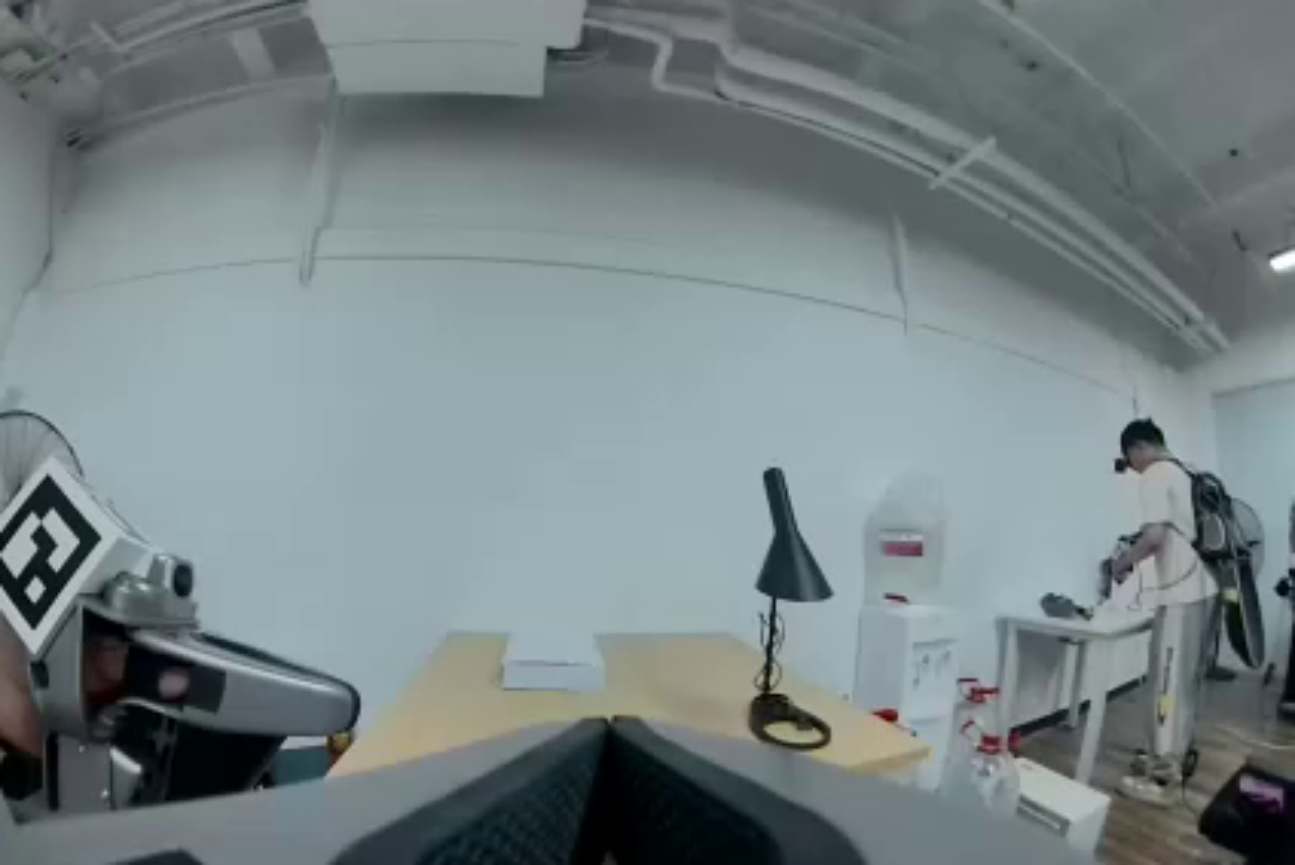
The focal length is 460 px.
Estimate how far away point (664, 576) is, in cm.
167.6
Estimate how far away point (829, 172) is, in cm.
194.3
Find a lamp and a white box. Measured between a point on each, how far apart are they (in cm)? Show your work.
Lamp: pixel (789, 576), depth ≈ 80.0 cm
White box: pixel (539, 661), depth ≈ 103.6 cm
Difference in the image plane ≈ 55.2 cm
Depth difference = 103.6 - 80.0 = 23.6 cm
Total distance = √(difference in the image plane² + depth difference²) = √(55.2² + 23.6²) = 60.0 cm
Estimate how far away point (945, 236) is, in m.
2.05
